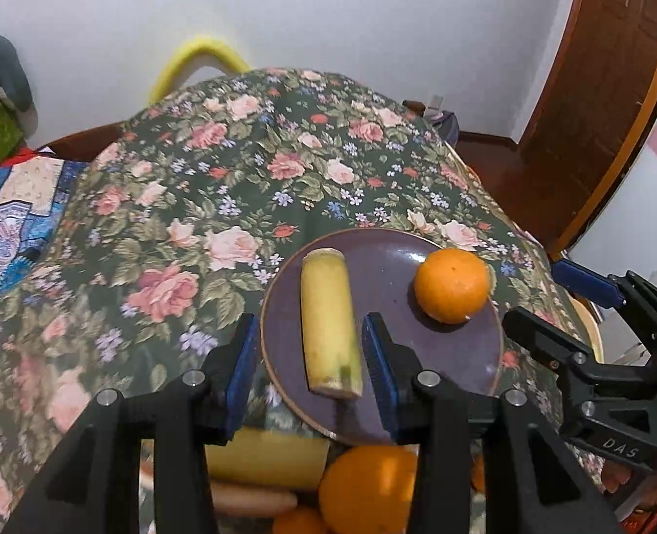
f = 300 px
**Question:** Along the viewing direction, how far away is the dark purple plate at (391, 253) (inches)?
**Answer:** 10.8

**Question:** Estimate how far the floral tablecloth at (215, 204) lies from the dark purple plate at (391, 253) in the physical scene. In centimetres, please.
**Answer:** 19.1

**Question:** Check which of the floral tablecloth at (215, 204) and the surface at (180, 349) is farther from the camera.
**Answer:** floral tablecloth at (215, 204)

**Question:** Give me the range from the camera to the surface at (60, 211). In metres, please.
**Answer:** 0.495

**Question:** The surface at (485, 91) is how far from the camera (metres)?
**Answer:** 1.495

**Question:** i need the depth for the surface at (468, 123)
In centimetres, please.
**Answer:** 169.2

